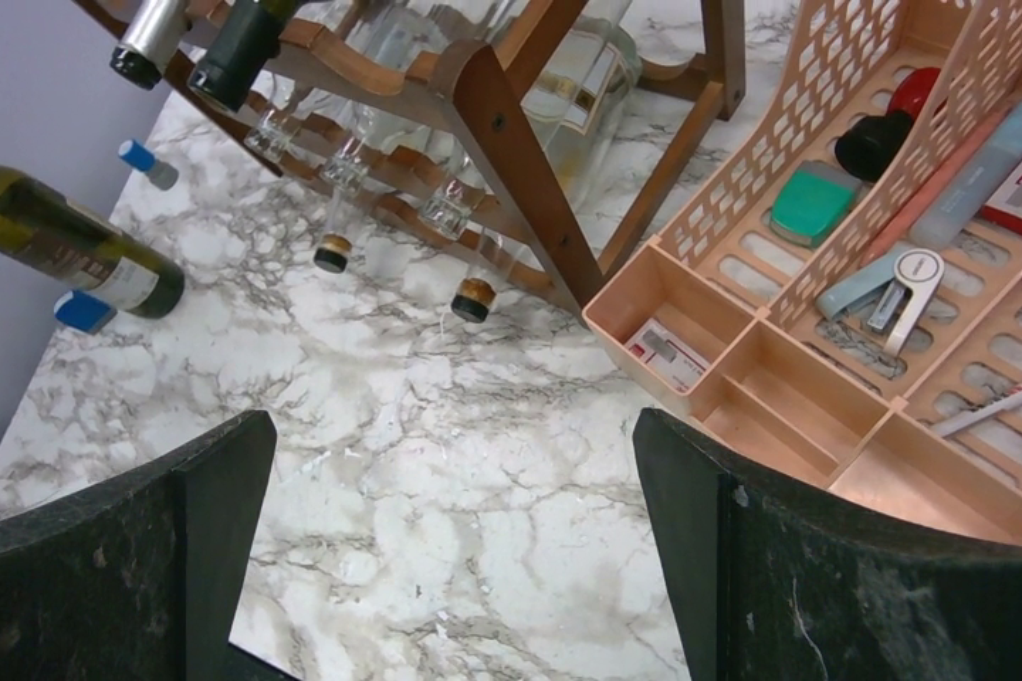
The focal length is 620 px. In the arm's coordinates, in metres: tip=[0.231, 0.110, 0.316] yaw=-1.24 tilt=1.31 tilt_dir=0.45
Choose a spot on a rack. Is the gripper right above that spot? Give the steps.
Rack: at (459, 91)
Where the gripper would land: (648, 542)
Error right in the picture ≈ -0.018 m
Error up in the picture ≈ 0.150 m
Picture right, in the arm's axes = (cos(yaw), sin(yaw)) = (cos(-1.24), sin(-1.24)) = (0.325, -0.946)
Picture up, in the arm's axes = (-sin(yaw), cos(yaw)) = (0.946, 0.325)
Move = error right × picture right + error up × picture up = -0.018 × (0.325, -0.946) + 0.150 × (0.946, 0.325) = (0.136, 0.066) m
Goal = tip + move = (0.231, 0.110) + (0.136, 0.066) = (0.367, 0.176) m
Distance to move = √(0.136² + 0.066²) = 0.151 m
Lined up (within 0.02 m)? 0.151 ≥ 0.02, so no
